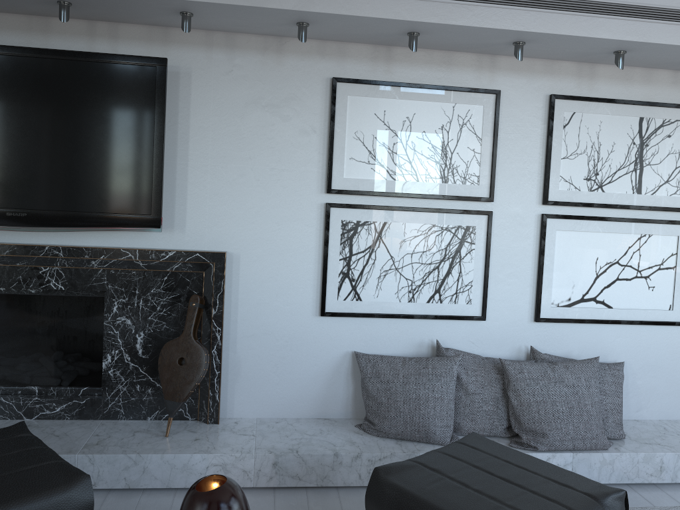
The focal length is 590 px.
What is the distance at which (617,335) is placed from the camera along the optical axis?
2909mm

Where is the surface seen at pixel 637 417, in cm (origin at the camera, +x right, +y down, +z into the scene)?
(149, 93, 295)

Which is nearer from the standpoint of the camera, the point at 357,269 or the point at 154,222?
the point at 154,222

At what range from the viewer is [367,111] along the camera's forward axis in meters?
2.68

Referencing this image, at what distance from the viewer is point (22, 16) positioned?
249cm

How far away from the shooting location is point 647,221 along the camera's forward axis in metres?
2.87

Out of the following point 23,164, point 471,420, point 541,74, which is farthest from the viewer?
point 541,74

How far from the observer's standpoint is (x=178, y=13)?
2366 mm

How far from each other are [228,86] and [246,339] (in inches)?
44.8

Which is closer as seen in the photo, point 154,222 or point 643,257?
point 154,222

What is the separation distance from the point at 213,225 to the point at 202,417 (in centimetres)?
86

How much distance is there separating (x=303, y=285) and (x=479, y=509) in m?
1.35

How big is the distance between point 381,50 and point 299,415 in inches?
67.8

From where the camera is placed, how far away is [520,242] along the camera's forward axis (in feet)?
9.25

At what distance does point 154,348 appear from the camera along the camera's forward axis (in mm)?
2604

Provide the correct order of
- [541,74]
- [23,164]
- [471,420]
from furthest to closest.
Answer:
[541,74] → [471,420] → [23,164]

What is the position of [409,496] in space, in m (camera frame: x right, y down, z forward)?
(0.19, 0.74, 1.65)

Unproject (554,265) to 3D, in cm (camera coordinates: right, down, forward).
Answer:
(103, 16, 283)

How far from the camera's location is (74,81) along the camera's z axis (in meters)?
2.42

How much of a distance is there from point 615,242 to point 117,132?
2.35 m

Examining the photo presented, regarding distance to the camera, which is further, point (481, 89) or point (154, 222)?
point (481, 89)

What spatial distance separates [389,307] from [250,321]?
0.64 metres

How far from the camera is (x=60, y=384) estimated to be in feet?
8.55
